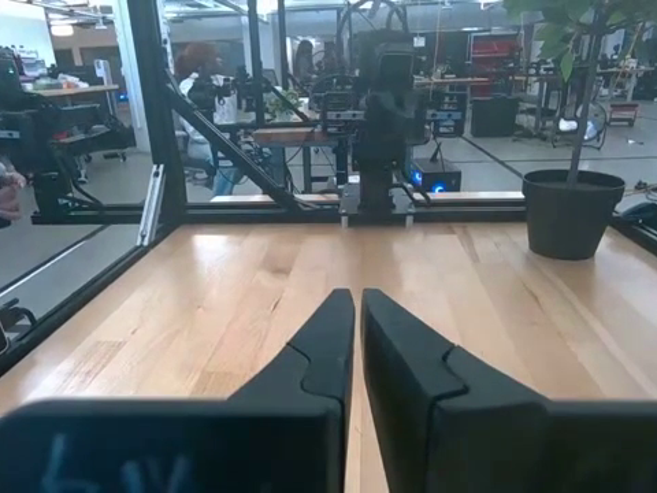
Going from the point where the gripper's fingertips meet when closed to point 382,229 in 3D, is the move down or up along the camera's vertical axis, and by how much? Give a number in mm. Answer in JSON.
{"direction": "up", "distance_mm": 46}

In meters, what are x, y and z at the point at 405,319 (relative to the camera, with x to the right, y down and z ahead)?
(0.016, 0.015, 0.095)

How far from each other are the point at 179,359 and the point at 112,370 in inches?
2.34

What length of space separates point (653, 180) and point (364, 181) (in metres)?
3.705

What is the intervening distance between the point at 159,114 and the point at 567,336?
0.643 meters

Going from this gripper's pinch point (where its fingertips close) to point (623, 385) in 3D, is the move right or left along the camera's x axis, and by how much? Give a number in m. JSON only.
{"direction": "right", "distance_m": 0.232}

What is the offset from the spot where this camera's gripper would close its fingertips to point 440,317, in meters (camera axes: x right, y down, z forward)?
(0.110, 0.056, 0.363)

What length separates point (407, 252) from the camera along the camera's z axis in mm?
639

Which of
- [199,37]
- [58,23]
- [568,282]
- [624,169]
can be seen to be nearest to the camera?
[568,282]

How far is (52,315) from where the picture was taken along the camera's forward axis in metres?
0.485

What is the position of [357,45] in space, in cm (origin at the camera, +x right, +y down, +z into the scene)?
(4.0, -27.7, 61.1)

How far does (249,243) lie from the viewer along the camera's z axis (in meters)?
0.690

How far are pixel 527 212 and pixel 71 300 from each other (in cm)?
60.1

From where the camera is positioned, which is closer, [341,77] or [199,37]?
[341,77]

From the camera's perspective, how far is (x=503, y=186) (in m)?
2.908

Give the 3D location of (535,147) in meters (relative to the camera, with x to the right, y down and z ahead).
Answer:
(1.820, -0.873, 3.945)

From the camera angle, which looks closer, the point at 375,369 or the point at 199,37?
the point at 375,369

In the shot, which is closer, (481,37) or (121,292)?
(121,292)

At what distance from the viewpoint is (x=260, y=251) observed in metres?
0.659

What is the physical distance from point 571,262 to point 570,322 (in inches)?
6.54

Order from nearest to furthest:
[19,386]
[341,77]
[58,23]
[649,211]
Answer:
1. [19,386]
2. [341,77]
3. [649,211]
4. [58,23]

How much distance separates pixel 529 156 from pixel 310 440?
13.135ft

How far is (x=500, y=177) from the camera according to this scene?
3.167 m

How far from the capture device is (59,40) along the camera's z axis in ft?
13.429

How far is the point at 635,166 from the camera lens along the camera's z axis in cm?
374.3

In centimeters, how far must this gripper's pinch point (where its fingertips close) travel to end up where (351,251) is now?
54.1

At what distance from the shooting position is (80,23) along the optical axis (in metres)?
4.153
